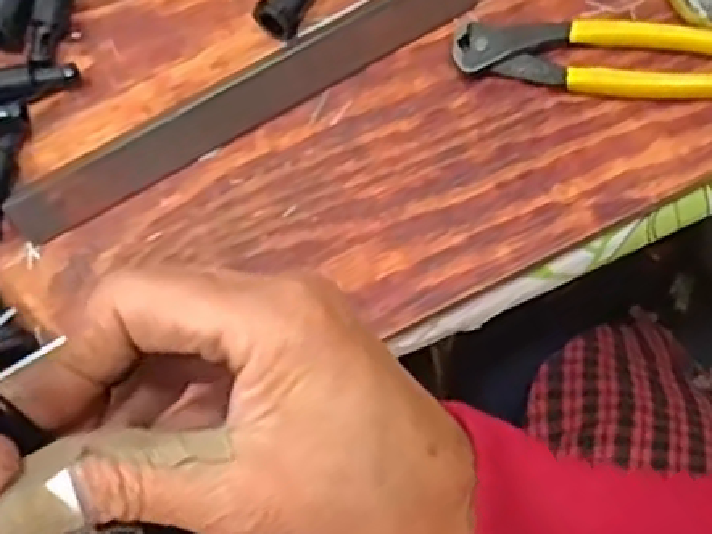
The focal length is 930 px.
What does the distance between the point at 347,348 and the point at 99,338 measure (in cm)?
6.3

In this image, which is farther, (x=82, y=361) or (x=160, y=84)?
(x=160, y=84)

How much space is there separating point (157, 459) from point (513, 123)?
11.86 inches

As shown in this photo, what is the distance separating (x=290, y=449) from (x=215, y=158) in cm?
29.5

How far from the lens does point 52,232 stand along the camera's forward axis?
50.8 cm

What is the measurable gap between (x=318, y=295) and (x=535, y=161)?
25.1cm

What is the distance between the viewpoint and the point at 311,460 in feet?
0.786

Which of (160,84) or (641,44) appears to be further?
(160,84)

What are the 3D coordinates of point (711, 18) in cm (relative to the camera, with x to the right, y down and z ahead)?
(19.1, -13.4, 47.9)

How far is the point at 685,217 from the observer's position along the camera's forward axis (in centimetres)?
48.3

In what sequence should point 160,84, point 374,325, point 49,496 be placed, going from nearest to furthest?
point 49,496, point 374,325, point 160,84

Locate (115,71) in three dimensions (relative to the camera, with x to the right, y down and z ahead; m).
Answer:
(-0.129, -0.108, 0.534)

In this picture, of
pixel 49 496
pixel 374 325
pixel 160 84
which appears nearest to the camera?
pixel 49 496

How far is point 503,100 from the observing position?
49.1cm

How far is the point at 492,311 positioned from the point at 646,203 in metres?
0.100

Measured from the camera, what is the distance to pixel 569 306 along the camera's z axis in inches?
48.21

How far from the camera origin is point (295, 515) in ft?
0.786

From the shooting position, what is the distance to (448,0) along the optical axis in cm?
50.8

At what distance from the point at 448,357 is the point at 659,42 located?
47.4cm

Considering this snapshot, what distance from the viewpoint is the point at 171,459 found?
0.246 metres

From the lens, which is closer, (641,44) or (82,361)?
(82,361)

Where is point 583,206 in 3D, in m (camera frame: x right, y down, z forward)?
(0.117, -0.031, 0.463)

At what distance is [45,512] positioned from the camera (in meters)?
0.237
